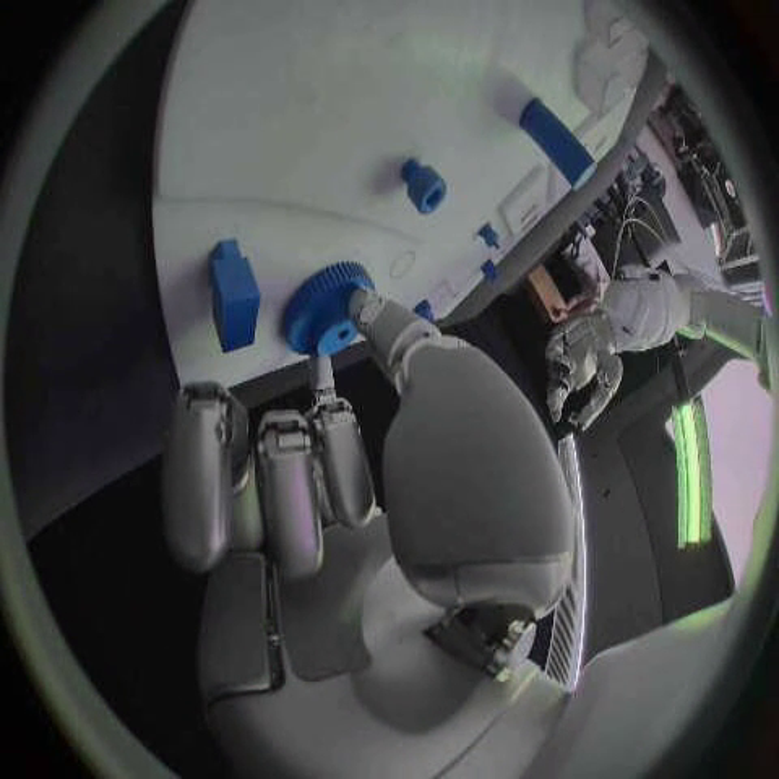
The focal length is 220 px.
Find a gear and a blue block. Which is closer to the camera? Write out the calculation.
Gear: at (330, 310), depth ≈ 11.6 cm
Blue block: at (234, 294), depth ≈ 5.4 cm
Depths: 5.4 < 11.6
Closer: blue block
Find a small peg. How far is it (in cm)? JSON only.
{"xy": [424, 185], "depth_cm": 6.2}
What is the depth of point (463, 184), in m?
0.108
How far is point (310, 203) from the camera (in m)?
0.072
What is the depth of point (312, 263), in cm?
10.0
